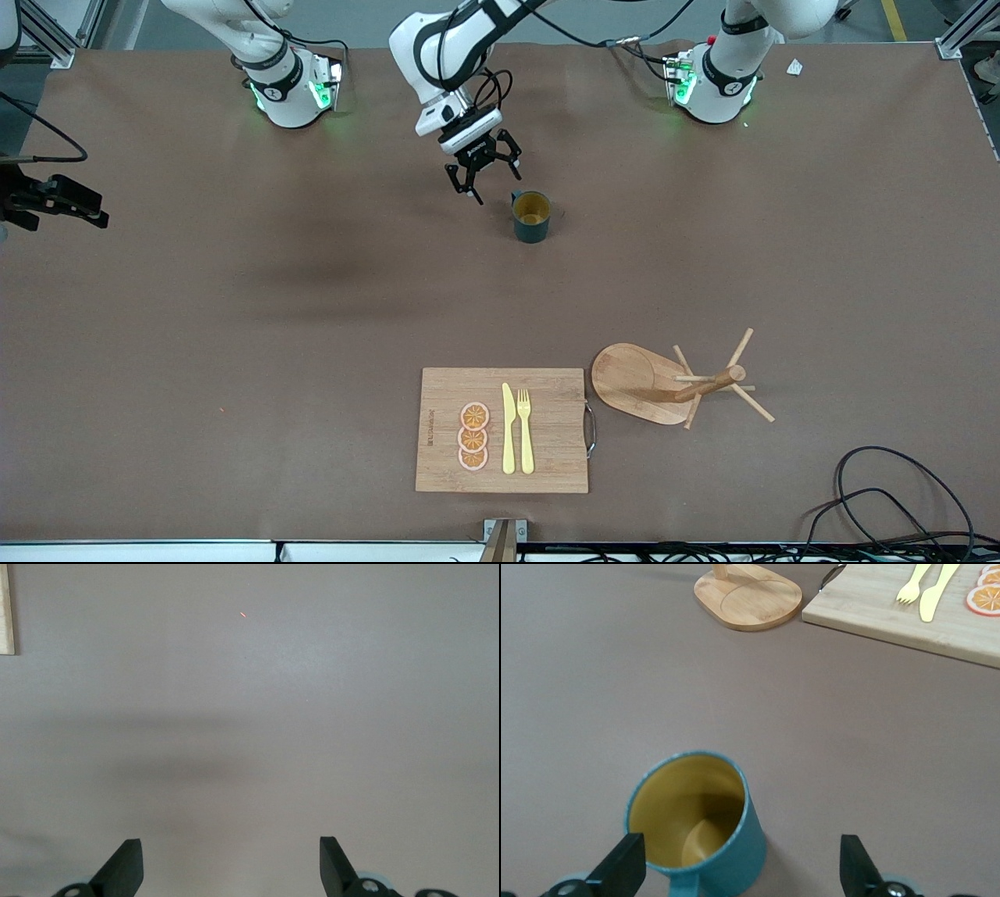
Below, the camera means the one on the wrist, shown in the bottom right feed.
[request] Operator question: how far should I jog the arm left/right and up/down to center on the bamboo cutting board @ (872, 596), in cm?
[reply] right by 16.3 cm, up by 22.1 cm
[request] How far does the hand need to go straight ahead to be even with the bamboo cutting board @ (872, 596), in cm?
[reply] 32.2 cm
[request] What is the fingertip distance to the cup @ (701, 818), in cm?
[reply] 14.7 cm
